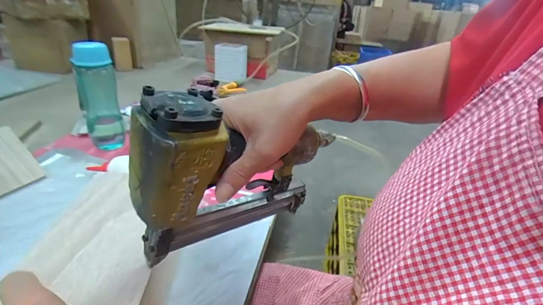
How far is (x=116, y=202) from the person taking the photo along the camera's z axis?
37.7 cm

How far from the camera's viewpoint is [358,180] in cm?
175.3

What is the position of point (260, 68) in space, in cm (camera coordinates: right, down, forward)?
(-4.9, -37.0, 133.7)

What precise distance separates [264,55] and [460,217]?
1.263 m

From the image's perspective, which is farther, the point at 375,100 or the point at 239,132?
the point at 375,100

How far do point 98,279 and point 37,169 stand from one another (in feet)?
1.313

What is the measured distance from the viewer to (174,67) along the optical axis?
1.463m

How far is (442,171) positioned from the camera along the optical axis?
0.565 ft

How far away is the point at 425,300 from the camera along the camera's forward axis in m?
0.145

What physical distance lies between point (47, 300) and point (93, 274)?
88 mm

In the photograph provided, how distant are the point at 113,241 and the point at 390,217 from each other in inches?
10.83

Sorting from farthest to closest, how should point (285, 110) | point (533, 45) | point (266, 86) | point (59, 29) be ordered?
1. point (266, 86)
2. point (59, 29)
3. point (285, 110)
4. point (533, 45)

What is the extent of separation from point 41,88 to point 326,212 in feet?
4.325

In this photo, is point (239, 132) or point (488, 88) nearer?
point (488, 88)

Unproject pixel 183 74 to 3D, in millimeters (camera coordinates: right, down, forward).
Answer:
(-435, -386, 1503)

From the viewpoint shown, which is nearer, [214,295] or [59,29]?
[214,295]

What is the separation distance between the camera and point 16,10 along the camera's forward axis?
1093 millimetres

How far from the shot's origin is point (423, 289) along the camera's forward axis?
0.147 metres

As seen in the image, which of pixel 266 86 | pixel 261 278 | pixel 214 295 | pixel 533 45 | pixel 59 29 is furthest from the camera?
pixel 266 86

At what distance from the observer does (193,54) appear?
7.780 ft

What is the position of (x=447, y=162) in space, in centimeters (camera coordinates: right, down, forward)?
(10.0, 0.6, 17.3)

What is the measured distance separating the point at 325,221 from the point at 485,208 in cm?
144.2

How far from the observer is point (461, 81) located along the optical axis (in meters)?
0.283
